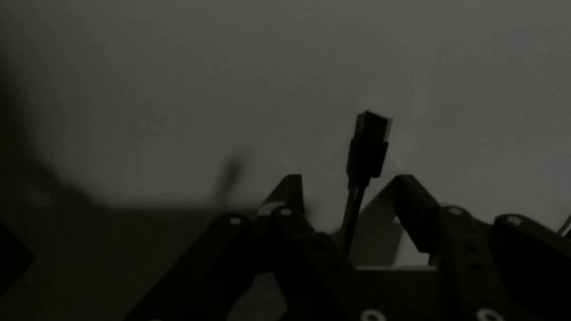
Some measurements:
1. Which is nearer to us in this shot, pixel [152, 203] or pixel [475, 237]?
For pixel [152, 203] versus pixel [475, 237], closer to the camera is pixel [475, 237].
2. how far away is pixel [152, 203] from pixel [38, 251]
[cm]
Pixel [152, 203] lies at a distance from pixel [38, 251] of about 8.0 cm.
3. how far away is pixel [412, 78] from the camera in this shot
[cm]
From the lens, pixel [412, 78] is about 14.2 cm away.
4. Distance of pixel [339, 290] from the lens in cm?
Judging by eye, pixel [339, 290] is 7.7 cm from the camera.
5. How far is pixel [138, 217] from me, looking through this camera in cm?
Pixel [138, 217] appears at a camera distance of 17.8 cm.
